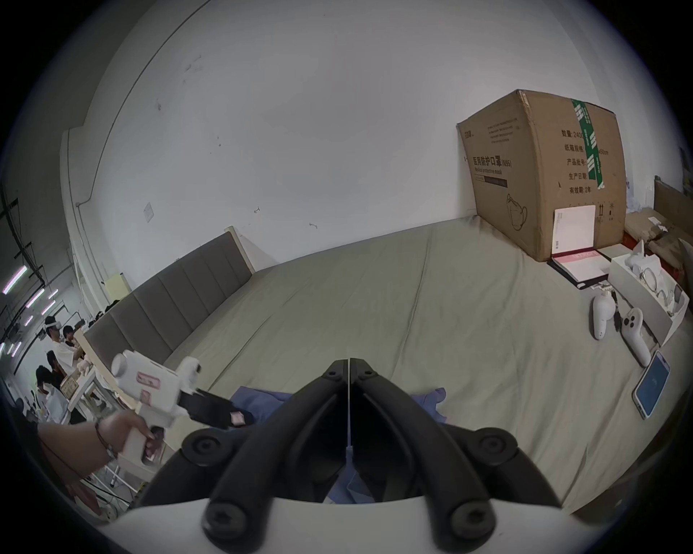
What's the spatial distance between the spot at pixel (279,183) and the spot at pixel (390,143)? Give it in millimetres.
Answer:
669 millimetres
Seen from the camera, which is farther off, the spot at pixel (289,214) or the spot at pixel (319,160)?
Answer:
the spot at pixel (289,214)
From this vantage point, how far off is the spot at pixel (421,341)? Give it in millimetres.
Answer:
387 millimetres
